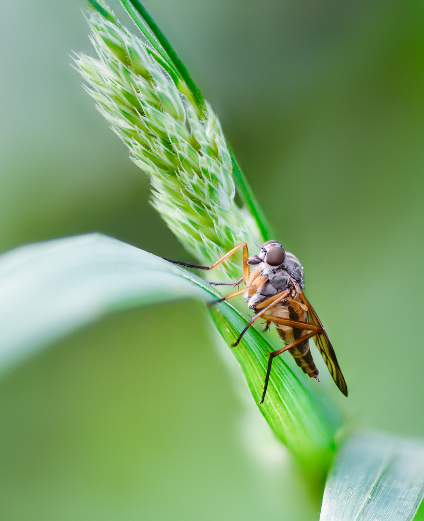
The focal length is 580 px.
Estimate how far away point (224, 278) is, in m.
0.051
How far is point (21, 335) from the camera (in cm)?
3.3
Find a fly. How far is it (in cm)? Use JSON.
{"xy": [281, 308], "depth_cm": 5.1}
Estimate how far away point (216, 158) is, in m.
0.045
